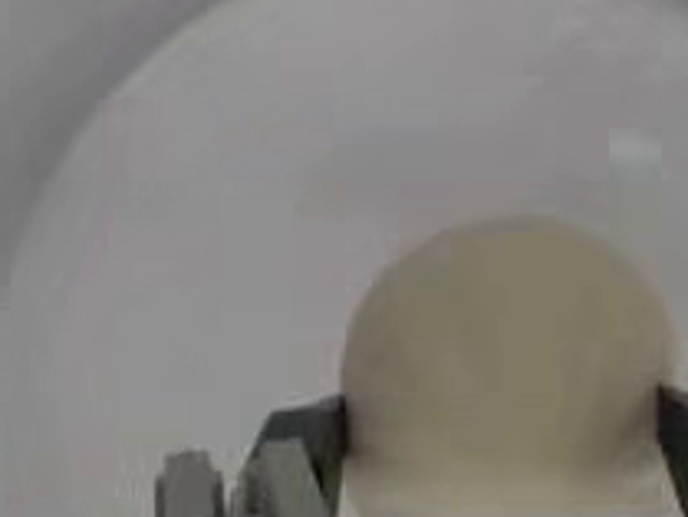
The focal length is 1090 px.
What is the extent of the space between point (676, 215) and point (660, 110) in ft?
0.125

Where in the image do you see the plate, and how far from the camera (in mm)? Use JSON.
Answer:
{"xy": [156, 212], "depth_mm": 348}

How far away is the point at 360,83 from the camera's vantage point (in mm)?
349

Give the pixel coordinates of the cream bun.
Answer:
(508, 350)

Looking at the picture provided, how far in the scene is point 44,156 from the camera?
1.164 ft

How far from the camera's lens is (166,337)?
0.356 m

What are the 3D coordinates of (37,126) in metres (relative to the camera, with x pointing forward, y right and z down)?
(0.354, -0.096, -0.042)

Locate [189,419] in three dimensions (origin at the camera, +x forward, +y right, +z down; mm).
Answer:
(360, -48, 51)

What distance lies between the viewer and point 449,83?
1.165 feet

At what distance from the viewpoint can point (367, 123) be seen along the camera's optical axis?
0.354 meters

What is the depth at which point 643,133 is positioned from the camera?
0.364 m

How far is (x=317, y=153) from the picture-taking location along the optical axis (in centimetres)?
35.4

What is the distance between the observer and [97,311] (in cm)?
35.1
